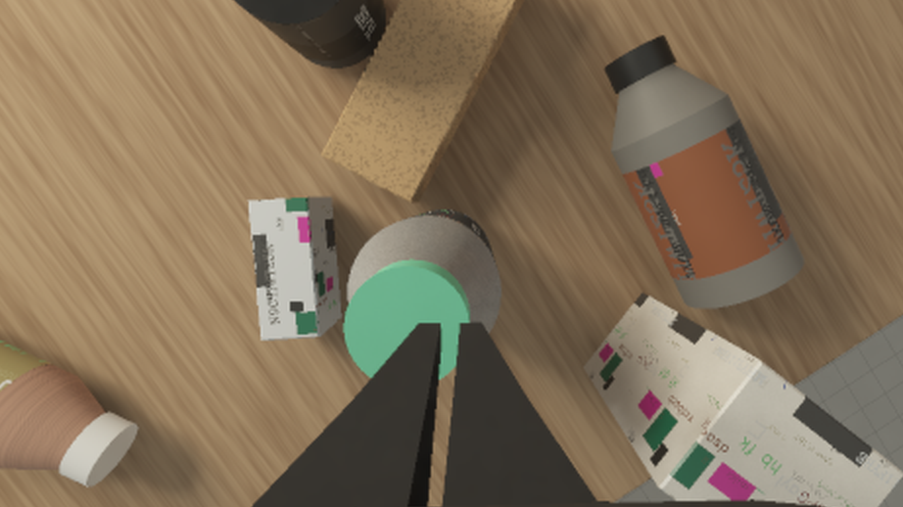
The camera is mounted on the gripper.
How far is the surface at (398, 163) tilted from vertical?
90 degrees
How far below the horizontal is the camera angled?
83 degrees
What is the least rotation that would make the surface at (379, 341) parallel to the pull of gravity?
90 degrees
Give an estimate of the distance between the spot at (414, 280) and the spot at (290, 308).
5.1 inches
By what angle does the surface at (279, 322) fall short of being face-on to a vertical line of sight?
0 degrees
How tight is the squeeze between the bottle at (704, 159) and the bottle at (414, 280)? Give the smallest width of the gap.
2.8 inches
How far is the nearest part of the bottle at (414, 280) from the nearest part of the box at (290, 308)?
1.2 inches
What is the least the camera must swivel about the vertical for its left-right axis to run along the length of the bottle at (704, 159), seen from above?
63 degrees
